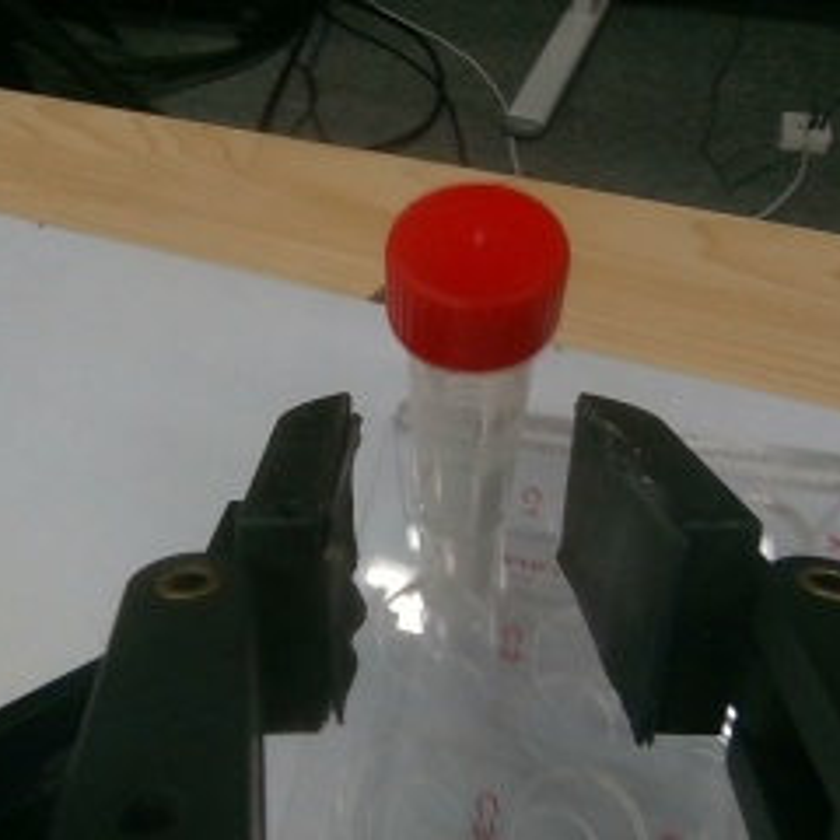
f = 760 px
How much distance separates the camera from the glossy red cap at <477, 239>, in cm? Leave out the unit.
8.5
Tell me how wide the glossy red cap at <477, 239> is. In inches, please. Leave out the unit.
0.8
